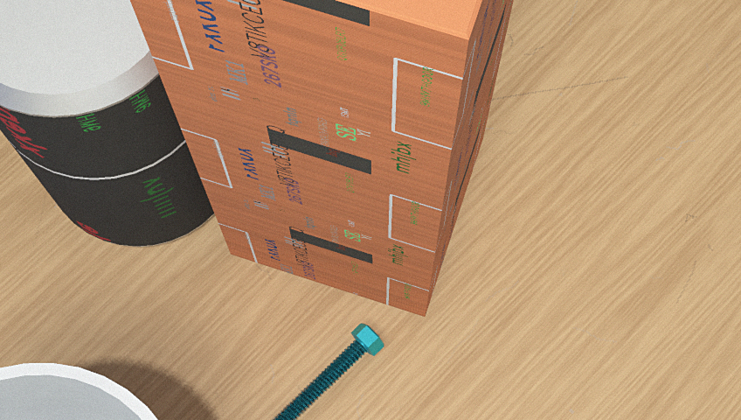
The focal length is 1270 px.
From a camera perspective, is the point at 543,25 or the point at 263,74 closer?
the point at 263,74

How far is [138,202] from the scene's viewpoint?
1.240 ft

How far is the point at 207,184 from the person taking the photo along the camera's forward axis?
0.352m

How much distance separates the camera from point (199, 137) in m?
0.316

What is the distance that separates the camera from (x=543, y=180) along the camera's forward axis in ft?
1.410

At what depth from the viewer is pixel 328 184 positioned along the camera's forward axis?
0.317m

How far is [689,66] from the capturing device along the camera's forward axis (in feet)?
1.452

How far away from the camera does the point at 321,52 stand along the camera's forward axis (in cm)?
24.3

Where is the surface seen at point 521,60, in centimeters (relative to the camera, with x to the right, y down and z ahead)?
(5.3, -5.2, 44.4)

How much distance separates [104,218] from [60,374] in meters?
0.087

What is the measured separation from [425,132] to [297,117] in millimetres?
32

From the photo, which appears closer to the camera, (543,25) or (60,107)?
(60,107)

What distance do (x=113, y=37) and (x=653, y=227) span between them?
0.200 metres

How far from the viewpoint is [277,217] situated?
1.184ft

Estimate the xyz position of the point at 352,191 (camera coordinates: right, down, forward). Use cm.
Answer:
(-0.4, -0.5, 31.6)

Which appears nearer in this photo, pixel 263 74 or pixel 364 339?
pixel 263 74

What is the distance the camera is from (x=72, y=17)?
314mm

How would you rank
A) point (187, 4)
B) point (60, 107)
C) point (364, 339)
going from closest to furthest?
point (187, 4), point (60, 107), point (364, 339)

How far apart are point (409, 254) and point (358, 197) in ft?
0.128

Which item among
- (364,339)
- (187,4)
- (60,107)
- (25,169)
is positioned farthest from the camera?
(25,169)

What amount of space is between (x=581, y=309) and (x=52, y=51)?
0.637 feet

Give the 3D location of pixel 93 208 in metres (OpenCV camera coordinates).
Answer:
(-0.084, 0.000, 0.382)

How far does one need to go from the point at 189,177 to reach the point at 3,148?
90mm
